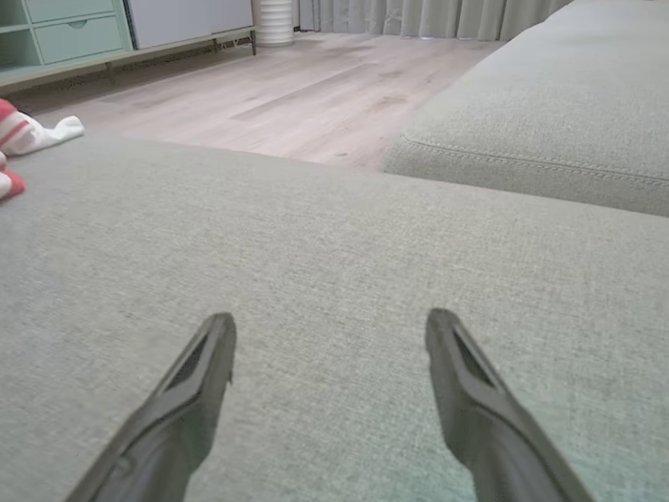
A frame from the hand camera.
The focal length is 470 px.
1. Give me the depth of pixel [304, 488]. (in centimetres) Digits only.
11.6
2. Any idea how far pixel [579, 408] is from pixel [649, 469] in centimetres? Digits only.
2.2
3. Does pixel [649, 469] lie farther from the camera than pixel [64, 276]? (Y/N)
N.
